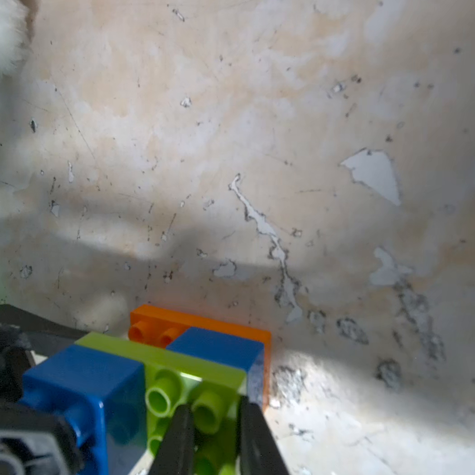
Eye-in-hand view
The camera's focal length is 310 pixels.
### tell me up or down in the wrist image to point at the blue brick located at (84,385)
In the picture, up.

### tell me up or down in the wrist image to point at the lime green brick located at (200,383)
In the picture, up.

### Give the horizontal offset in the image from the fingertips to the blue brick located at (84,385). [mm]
Something like 36 mm left.

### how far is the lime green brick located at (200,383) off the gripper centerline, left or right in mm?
From here, 3 mm left.

